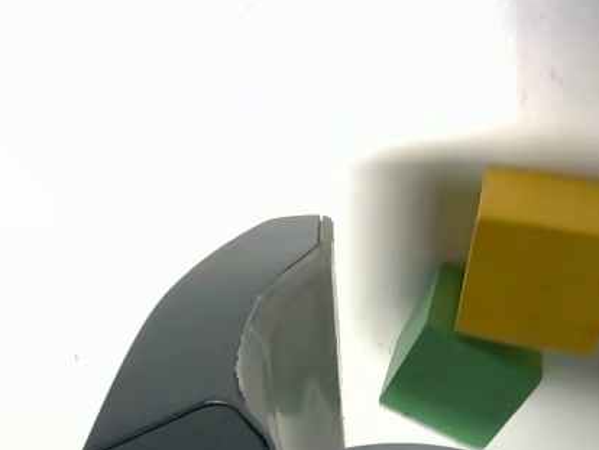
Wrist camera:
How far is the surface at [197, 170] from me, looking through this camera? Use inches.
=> Depth: 9 in.
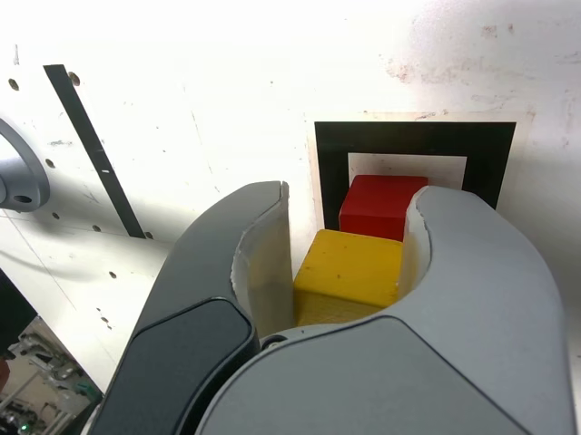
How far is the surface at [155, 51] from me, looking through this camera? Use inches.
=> Depth: 8 in.
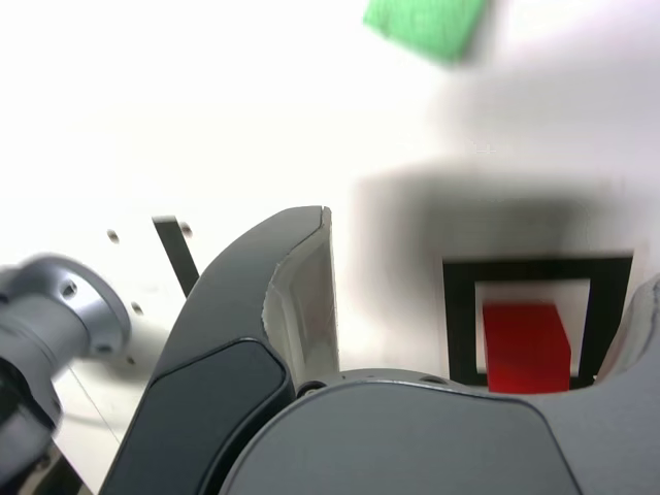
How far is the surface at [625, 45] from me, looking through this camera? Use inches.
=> Depth: 7 in.
